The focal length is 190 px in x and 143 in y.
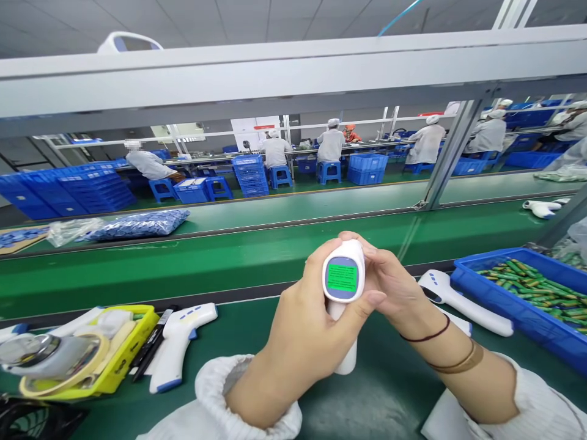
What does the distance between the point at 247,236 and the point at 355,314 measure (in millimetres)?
503

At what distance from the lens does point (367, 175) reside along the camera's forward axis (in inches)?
139.66

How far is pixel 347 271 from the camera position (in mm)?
158

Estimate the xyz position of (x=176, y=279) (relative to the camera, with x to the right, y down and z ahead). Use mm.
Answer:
(-316, 216, 495)

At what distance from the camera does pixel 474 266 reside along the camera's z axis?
43.0cm

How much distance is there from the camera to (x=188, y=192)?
3272 mm

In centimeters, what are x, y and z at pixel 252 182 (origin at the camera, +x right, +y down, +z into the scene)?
(-71.0, -85.6, 326.1)

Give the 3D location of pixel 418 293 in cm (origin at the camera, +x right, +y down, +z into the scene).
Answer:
(12.7, 10.0, 19.8)

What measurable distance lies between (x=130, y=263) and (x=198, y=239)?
20.4 cm

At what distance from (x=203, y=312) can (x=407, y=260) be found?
1.02 meters

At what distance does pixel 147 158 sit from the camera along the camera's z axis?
3.22 meters

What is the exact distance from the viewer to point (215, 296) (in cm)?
40.7

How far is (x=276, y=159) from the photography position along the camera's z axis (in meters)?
3.63

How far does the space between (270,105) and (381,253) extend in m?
0.74

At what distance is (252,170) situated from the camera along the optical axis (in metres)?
3.06

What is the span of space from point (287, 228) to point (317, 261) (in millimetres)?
484

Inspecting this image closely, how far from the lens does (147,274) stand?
1.676 ft

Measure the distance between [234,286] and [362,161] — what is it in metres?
3.67
